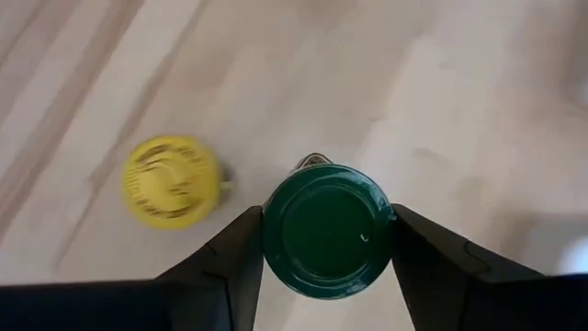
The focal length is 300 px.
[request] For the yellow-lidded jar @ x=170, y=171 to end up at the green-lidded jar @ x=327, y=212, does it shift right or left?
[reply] right
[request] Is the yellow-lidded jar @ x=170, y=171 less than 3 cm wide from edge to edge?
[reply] No.
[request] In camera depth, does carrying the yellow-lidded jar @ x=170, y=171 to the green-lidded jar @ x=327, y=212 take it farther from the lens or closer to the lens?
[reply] closer
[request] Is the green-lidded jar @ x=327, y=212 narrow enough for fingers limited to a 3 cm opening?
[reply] No.
